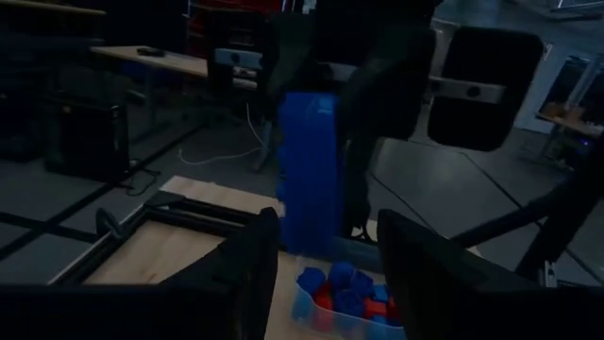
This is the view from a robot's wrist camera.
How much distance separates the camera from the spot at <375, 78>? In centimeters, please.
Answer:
13 centimeters or so.
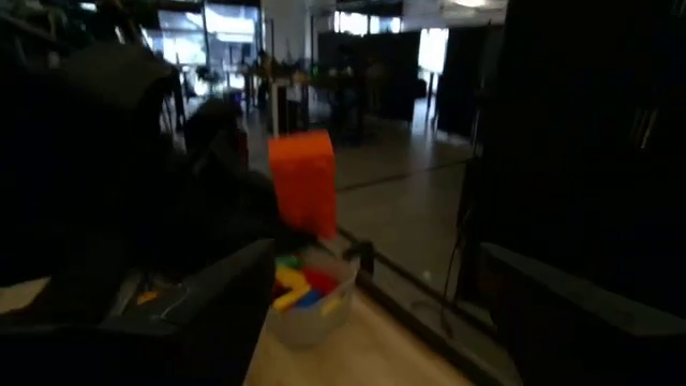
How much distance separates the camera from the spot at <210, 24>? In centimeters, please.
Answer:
504 centimeters or so.
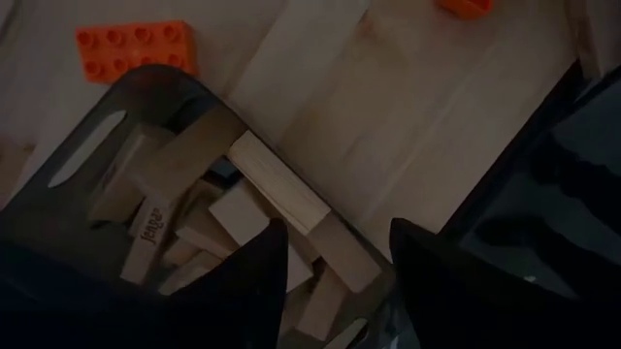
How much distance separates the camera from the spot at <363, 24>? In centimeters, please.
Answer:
22 centimeters or so.
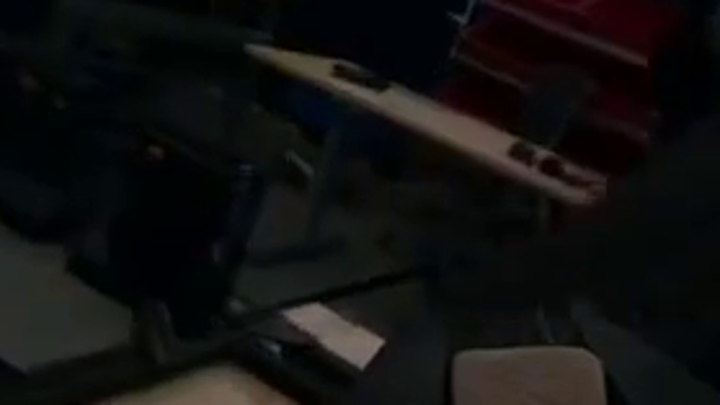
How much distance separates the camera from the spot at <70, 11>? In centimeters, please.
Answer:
336 centimeters or so.
